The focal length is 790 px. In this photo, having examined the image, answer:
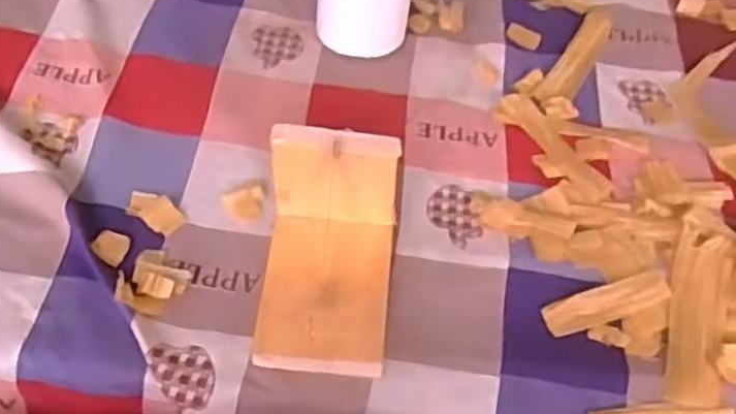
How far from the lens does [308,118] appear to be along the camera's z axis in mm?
589

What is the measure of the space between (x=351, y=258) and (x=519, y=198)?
0.133 meters

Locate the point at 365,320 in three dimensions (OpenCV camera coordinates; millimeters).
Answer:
(-2, 68, 466)

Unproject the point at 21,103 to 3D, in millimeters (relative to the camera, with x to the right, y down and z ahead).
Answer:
(-251, -74, 562)

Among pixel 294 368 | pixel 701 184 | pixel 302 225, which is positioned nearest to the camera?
pixel 294 368

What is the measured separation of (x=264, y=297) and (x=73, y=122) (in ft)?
0.682

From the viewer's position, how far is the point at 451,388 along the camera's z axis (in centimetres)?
46.1

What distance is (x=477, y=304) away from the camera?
50.1 centimetres

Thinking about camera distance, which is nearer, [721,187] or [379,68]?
[721,187]

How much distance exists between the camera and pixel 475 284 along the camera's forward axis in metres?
0.509

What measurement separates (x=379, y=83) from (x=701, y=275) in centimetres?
26.6

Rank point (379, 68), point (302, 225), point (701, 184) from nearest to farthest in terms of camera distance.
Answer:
1. point (302, 225)
2. point (701, 184)
3. point (379, 68)

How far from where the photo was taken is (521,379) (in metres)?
0.464

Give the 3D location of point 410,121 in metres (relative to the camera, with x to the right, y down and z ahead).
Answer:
(0.031, -0.063, 0.591)

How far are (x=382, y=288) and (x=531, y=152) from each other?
0.549 feet

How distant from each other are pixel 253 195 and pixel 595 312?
0.764 feet

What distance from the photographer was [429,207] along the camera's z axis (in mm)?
538

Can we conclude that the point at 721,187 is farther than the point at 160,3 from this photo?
No

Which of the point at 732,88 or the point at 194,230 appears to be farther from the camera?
the point at 732,88

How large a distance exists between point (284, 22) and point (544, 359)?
1.150 feet

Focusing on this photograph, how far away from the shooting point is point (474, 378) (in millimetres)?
463

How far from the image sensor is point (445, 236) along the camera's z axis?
0.526m

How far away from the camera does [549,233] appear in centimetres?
52.6
